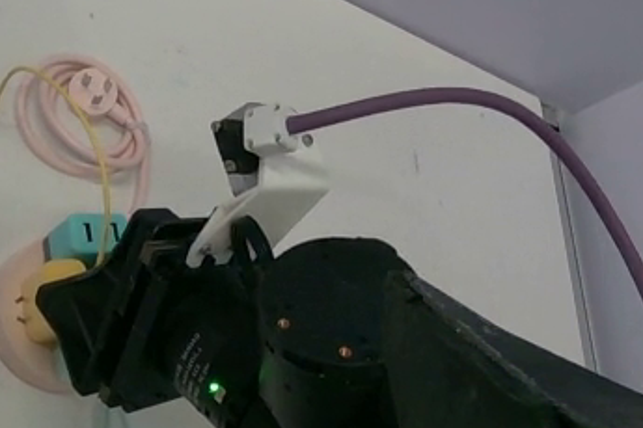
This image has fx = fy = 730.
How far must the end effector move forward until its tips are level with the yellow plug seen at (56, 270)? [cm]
15.8 cm.
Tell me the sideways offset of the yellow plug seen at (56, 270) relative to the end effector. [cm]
8.9 cm to the left.
